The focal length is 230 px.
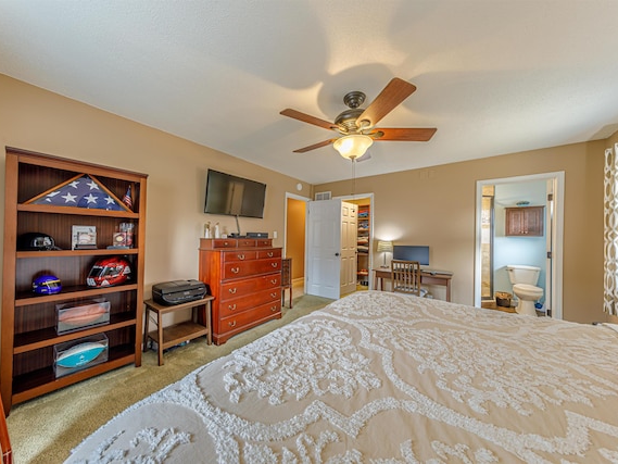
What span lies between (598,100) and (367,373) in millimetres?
3097

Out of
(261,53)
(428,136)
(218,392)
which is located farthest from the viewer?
(428,136)

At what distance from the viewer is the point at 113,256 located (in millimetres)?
2222

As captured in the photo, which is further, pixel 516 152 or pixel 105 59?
pixel 516 152

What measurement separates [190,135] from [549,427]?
353 centimetres

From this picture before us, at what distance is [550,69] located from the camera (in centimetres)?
167

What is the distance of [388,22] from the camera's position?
132 cm

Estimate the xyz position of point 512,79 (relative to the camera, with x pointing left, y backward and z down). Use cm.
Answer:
(-158, -179, -119)

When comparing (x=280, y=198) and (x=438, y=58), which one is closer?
(x=438, y=58)

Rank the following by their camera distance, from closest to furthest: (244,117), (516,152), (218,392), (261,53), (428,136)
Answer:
1. (218,392)
2. (261,53)
3. (428,136)
4. (244,117)
5. (516,152)

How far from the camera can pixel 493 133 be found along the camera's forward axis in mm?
2681

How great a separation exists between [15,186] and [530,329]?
3.55 metres

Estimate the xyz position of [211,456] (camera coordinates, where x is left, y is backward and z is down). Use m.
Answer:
(0.23, -0.54, 0.54)

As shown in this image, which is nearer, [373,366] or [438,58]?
[373,366]

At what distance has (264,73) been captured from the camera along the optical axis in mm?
1733

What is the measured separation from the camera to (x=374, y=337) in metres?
1.23

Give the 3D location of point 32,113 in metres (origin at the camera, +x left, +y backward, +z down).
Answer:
(2.35, -1.91, -1.00)

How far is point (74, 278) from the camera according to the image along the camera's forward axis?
207 cm

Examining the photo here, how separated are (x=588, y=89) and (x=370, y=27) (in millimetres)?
1997

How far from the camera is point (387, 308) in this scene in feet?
5.60

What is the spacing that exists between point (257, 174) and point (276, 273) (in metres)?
1.73

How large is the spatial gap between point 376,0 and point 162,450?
2.00 meters

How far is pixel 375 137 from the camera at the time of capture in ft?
6.69
